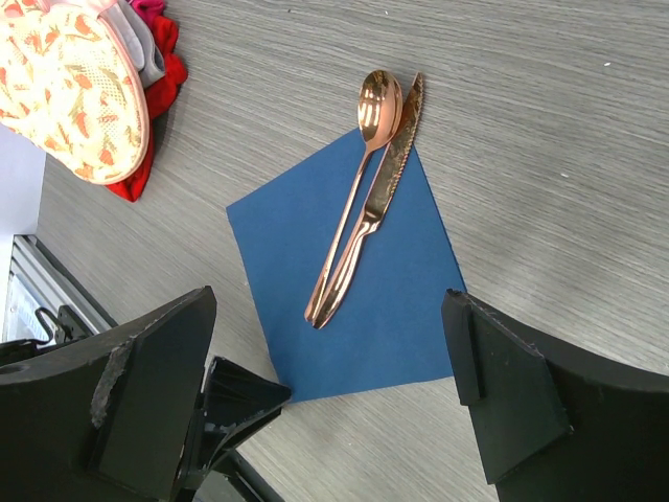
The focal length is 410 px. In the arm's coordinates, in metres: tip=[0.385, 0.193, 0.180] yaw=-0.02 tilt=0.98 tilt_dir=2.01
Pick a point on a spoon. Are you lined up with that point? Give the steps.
Spoon: at (379, 104)
Going straight down, the gripper lands at: (461, 270)
Offset right in the image: about -0.049 m
Offset up in the image: about 0.115 m
Image right, in the arm's axes = (cos(yaw), sin(yaw)) = (cos(-0.02), sin(-0.02)) = (1.000, -0.020)
Image up, in the arm's axes = (-sin(yaw), cos(yaw)) = (0.020, 1.000)
Move = offset right * image right + offset up * image up = -0.049 * (1.000, -0.020) + 0.115 * (0.020, 1.000) = (-0.047, 0.116) m
Target = tip + move = (0.385, 0.193) + (-0.047, 0.116) = (0.338, 0.309) m
Length of the move = sqrt((-0.047)^2 + 0.116^2) = 0.125 m
Lined up (within 0.02 m)? 0.125 >= 0.02, so no
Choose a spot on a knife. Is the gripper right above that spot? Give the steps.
Knife: at (395, 156)
Going straight down, the gripper lands at: (461, 270)
Offset right in the image: about -0.048 m
Offset up in the image: about 0.082 m
Image right, in the arm's axes = (cos(yaw), sin(yaw)) = (cos(-0.02), sin(-0.02)) = (1.000, -0.020)
Image up, in the arm's axes = (-sin(yaw), cos(yaw)) = (0.020, 1.000)
Move = offset right * image right + offset up * image up = -0.048 * (1.000, -0.020) + 0.082 * (0.020, 1.000) = (-0.046, 0.083) m
Target = tip + move = (0.385, 0.193) + (-0.046, 0.083) = (0.339, 0.276) m
Length of the move = sqrt((-0.046)^2 + 0.083^2) = 0.095 m
Lined up (within 0.02 m)? 0.095 >= 0.02, so no
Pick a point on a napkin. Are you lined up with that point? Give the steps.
Napkin: at (382, 340)
Going straight down, the gripper lands at: (461, 270)
Offset right in the image: about -0.063 m
Offset up in the image: about -0.058 m
Image right, in the arm's axes = (cos(yaw), sin(yaw)) = (cos(-0.02), sin(-0.02)) = (1.000, -0.020)
Image up, in the arm's axes = (-sin(yaw), cos(yaw)) = (0.020, 1.000)
Move = offset right * image right + offset up * image up = -0.063 * (1.000, -0.020) + (-0.058) * (0.020, 1.000) = (-0.064, -0.057) m
Target = tip + move = (0.385, 0.193) + (-0.064, -0.057) = (0.321, 0.136) m
Length of the move = sqrt((-0.064)^2 + (-0.057)^2) = 0.086 m
Lined up (within 0.02 m)? 0.086 >= 0.02, so no
